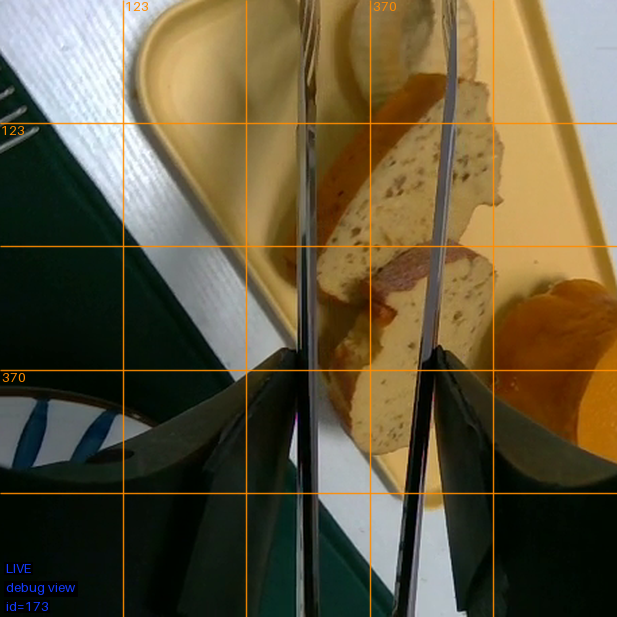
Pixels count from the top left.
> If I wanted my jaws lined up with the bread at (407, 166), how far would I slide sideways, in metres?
0.014m right
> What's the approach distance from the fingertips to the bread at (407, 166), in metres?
0.103m
